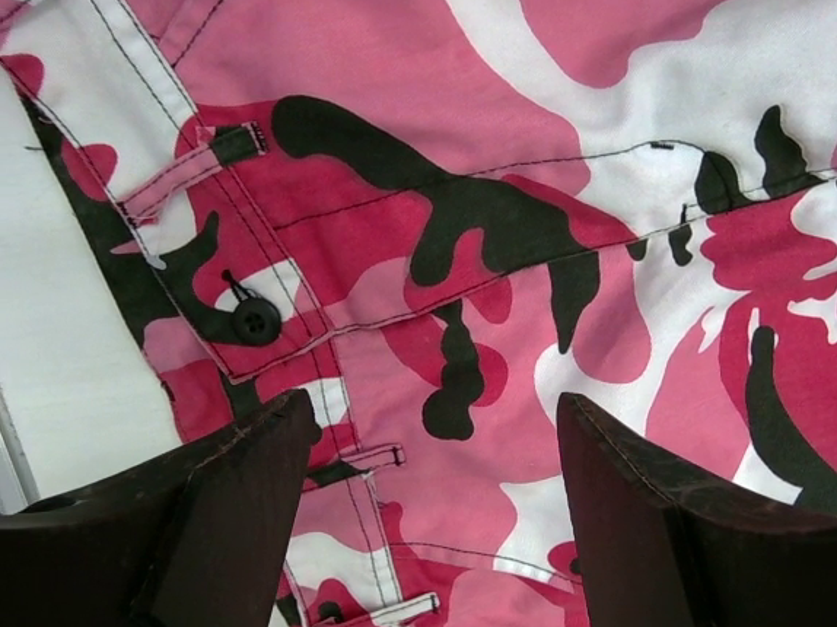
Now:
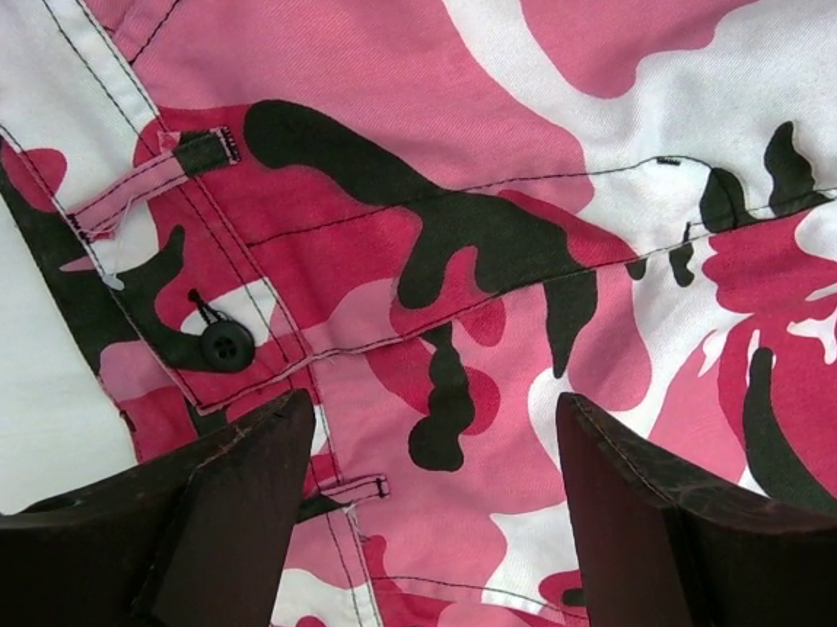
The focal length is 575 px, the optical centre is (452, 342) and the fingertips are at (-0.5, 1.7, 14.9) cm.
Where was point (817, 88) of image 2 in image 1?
[801, 73]
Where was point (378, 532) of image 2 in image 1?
[395, 499]
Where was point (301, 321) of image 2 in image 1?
[323, 298]
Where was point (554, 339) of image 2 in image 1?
[559, 316]
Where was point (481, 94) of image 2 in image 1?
[485, 86]
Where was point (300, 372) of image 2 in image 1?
[322, 346]
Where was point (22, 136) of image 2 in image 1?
[80, 133]
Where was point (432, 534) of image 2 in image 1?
[445, 501]
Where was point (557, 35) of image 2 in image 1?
[556, 31]
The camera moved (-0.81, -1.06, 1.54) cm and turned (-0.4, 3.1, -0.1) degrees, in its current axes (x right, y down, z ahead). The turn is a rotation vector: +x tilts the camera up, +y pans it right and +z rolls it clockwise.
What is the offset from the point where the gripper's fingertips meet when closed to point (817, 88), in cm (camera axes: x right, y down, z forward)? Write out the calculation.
Same point in image 1: (801, 73)
Lens distortion: small
Without the rotation = (801, 73) rotated by (0.4, -3.1, 0.1) degrees = (761, 77)
Parallax in x = 761 - 817 = -56 px
Pixels from centre = 761 - 452 = 309 px
Depth = (focal length * move right - pixels from centre * move ahead) / parallax = (575 * (-0.81) - 309 * 1.54) / (-56) = (-465.75 - 475.86) / (-56) = -941.61 / (-56) = 16.8 cm
Right of the camera ~ 10.8 cm
Down from the camera ~ -7.5 cm
Offset = (right, down, depth) - fingertips = (10.8, -7.5, 16.8) - (-0.5, 1.7, 14.9) = (11.3, -9.2, 1.9) cm
Between the fingers? no
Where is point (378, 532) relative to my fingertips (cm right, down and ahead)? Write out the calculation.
Same point in image 1: (395, 499)
Lens distortion: small
Without the rotation = (395, 499) rotated by (0.4, -3.1, 0.1) degrees = (363, 496)
Parallax in y = 496 - 532 = -36 px
Pixels from centre = 496 - 342 = 154 px
Depth = (focal length * move down - pixels from centre * move ahead) / parallax = (575 * (-1.06) - 154 * 1.54) / (-36) = (-609.5 - 237.16) / (-36) = -846.66 / (-36) = 23.5 cm
Right of the camera = (x - centre x) * depth / focal length = (378 - 452) * 23.5 / 575 = -3.0 cm
Down from the camera = (y - centre y) * depth / focal length = (532 - 342) * 23.5 / 575 = 7.8 cm
Offset = (right, down, depth) - fingertips = (-3.0, 7.8, 23.5) - (-0.5, 1.7, 14.9) = (-2.5, 6.1, 8.6) cm
Between the fingers? no
